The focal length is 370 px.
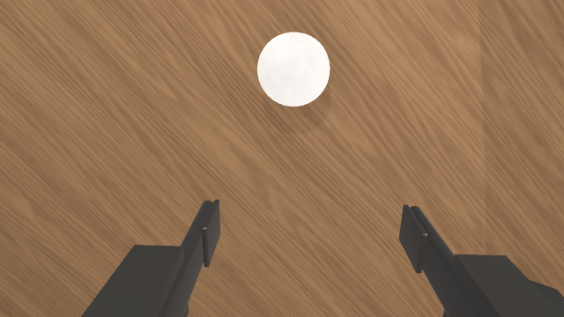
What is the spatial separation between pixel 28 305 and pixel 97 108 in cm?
21.7

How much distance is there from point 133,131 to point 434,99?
22.3cm

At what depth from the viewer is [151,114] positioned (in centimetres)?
28.2

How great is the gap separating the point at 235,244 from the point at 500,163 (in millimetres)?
210

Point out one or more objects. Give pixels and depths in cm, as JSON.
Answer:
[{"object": "cap", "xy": [293, 69], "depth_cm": 23.9}]

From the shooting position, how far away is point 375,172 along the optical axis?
27.6cm

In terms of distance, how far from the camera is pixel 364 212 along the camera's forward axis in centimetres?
28.7

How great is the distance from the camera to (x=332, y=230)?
295 millimetres

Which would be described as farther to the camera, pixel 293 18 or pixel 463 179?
pixel 463 179

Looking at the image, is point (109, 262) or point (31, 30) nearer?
point (31, 30)

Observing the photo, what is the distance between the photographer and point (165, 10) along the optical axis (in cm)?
25.7

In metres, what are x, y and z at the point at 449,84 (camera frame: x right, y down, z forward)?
(0.113, -0.050, 0.251)

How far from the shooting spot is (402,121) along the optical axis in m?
0.262

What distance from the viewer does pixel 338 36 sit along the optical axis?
0.820 ft

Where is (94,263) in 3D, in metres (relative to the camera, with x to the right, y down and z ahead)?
(-0.167, 0.094, 0.331)

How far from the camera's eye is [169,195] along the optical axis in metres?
0.302

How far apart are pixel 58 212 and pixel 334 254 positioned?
0.237 meters

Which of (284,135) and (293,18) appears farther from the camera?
(284,135)
